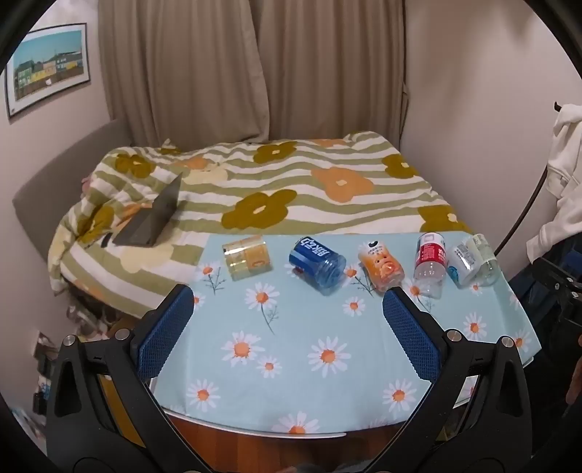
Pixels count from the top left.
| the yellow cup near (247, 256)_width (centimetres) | 8.0 |
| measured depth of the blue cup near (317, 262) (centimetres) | 36.9 |
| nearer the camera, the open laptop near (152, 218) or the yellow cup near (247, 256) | yellow cup |
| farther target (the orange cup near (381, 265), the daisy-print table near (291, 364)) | orange cup |
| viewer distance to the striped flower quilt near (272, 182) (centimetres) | 101.7 |
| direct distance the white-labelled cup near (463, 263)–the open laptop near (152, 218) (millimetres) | 911 |
